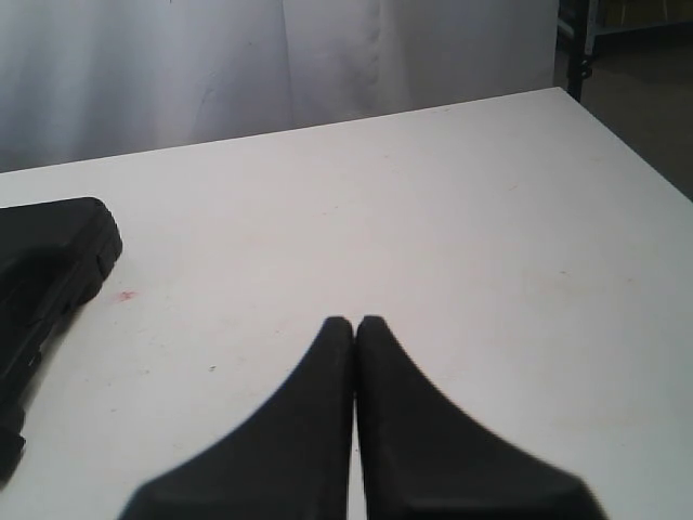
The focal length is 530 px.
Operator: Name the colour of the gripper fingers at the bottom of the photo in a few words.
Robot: Black or very dark grey.
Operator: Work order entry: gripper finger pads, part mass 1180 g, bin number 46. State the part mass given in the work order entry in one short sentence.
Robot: The part mass is 1180 g.
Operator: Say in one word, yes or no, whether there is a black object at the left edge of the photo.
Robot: Yes
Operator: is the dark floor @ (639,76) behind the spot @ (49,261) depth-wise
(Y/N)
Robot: Y
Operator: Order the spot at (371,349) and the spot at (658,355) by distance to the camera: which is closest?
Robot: spot at (371,349)
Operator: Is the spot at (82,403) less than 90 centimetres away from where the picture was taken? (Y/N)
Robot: Y
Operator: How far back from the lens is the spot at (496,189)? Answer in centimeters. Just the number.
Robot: 50.7
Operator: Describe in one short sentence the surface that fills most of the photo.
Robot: It is a flat, smooth tabletop with a few small marks on it.
